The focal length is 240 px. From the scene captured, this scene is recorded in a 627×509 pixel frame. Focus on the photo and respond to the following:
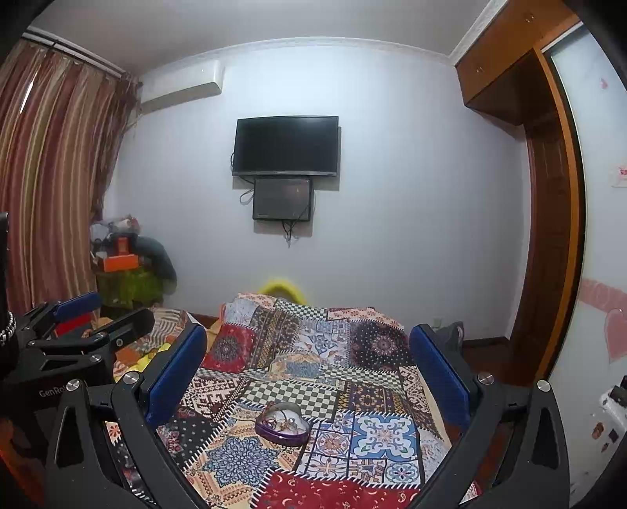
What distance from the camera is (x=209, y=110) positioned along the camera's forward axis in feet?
5.264

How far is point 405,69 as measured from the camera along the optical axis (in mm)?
1385

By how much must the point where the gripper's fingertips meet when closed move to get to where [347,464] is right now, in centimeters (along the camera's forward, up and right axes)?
(16.5, -31.2, 6.9)

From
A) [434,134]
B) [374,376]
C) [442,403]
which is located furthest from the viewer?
[434,134]

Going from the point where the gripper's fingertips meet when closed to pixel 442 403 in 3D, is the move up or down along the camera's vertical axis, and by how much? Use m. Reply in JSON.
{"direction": "down", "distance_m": 0.029}

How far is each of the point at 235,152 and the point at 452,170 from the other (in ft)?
5.290

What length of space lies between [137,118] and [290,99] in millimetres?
1588

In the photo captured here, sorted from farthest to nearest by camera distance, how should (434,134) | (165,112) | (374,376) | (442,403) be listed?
(165,112), (434,134), (374,376), (442,403)

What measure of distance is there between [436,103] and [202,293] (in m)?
2.442

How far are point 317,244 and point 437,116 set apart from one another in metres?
1.394

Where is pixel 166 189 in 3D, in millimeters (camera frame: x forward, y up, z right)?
(1730, 583, -1172)

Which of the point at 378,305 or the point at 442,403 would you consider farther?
the point at 378,305

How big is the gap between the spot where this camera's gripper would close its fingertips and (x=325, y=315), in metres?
0.951

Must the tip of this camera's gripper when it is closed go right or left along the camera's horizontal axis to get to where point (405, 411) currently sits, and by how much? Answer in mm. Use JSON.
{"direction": "right", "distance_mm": 225}

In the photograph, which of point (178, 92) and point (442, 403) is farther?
point (178, 92)

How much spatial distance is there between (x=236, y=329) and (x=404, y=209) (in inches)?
53.03

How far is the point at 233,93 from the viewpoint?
1564 millimetres

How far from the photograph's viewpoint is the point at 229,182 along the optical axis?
5.510ft

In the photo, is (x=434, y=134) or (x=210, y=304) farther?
(x=210, y=304)

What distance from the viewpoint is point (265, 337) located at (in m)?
0.854

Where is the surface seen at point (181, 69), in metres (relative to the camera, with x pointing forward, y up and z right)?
(1.426, 1.671, -1.097)

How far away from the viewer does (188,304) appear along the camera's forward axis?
186.3 centimetres

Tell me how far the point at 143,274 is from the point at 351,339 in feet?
5.133

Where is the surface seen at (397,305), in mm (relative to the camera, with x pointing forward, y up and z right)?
(1698, -348, 684)

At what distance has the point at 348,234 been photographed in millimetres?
1652

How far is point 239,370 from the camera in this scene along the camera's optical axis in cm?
72.9

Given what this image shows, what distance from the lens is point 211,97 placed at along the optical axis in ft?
5.201
